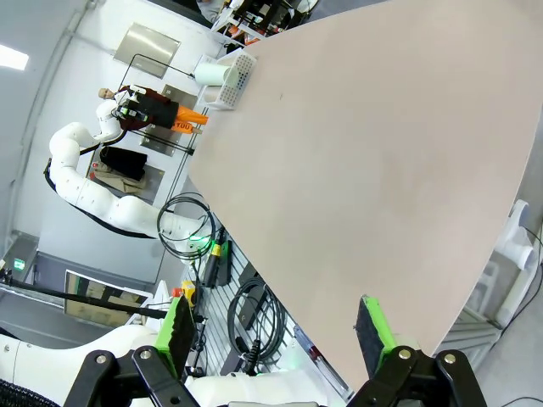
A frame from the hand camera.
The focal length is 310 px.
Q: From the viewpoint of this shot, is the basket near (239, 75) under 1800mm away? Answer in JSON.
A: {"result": true}
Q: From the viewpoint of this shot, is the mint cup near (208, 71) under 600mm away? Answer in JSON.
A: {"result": false}
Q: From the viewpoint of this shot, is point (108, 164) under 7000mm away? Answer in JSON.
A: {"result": true}
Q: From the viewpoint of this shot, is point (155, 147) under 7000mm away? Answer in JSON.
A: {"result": true}
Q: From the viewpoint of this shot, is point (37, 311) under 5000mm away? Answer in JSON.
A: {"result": true}
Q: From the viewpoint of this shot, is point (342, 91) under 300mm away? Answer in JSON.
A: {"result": false}
